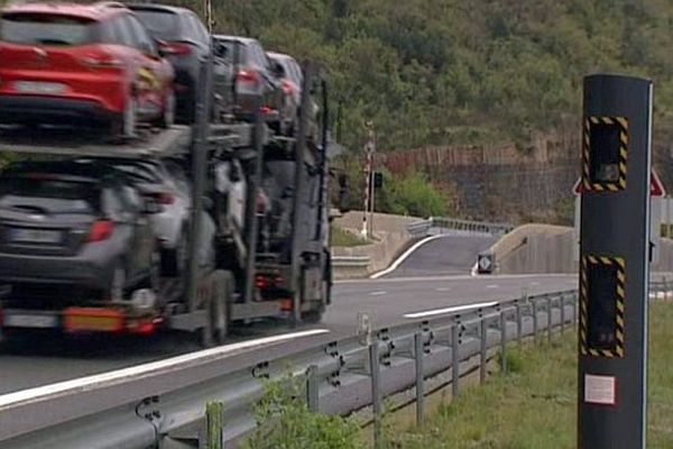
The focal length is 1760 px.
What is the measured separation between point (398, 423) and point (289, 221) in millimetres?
10359

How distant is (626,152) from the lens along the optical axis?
10.7 metres

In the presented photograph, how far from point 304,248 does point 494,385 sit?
285 inches

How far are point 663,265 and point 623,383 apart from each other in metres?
68.3

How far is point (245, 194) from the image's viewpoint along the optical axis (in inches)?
862

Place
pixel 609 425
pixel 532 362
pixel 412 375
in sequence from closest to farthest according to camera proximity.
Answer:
pixel 609 425 < pixel 412 375 < pixel 532 362

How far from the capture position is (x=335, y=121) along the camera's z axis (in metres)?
28.1

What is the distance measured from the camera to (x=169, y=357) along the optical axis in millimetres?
19062

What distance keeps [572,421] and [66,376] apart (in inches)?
192

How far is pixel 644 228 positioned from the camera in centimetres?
1075

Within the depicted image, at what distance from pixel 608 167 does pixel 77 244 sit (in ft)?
27.3

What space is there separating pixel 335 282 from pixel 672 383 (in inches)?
1255

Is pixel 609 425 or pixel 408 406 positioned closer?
pixel 609 425

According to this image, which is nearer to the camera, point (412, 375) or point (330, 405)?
point (330, 405)

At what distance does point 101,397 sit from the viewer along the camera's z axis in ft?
49.8

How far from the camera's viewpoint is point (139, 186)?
1847 cm

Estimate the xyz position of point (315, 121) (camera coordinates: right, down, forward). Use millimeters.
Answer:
(-295, -1458, 25031)

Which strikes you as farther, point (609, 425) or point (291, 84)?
point (291, 84)

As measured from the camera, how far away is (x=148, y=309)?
18.4 m

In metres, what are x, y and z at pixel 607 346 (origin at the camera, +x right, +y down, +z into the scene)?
(1.68, 0.75, 10.93)

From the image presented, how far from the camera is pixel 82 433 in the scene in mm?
7348

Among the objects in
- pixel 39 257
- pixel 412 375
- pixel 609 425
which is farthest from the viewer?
pixel 39 257

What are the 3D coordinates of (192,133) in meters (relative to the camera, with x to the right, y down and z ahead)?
(-1.61, -1.02, 19.62)
